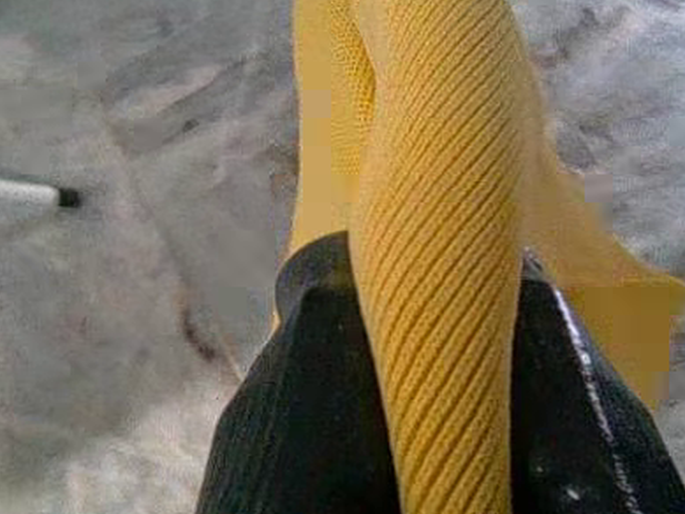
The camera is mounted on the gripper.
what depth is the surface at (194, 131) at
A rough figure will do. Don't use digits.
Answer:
One thousand eighty-two millimetres
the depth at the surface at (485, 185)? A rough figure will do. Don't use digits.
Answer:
Sixty-two millimetres
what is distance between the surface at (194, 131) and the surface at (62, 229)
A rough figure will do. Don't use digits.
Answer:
Two hundred thirty-eight millimetres
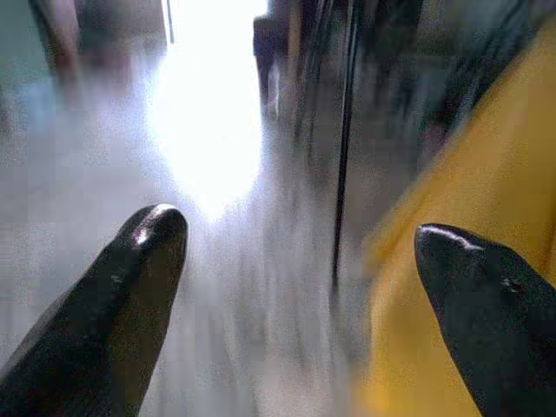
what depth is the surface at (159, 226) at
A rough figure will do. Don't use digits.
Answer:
Eighty-two millimetres
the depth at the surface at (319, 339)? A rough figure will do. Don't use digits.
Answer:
Eight hundred fifty-three millimetres
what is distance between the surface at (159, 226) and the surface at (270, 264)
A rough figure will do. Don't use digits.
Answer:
Nine hundred thirty-three millimetres
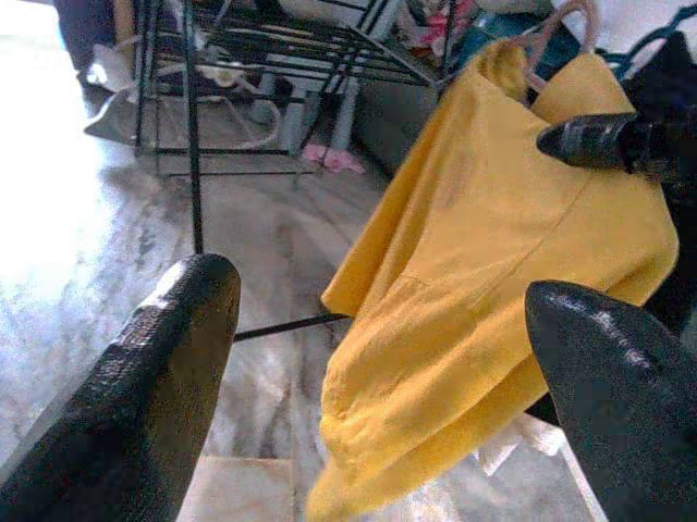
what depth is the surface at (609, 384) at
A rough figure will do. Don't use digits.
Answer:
Seventy-two millimetres
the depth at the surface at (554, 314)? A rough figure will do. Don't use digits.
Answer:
Ninety millimetres
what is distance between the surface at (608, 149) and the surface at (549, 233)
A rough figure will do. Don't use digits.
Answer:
Sixty-seven millimetres
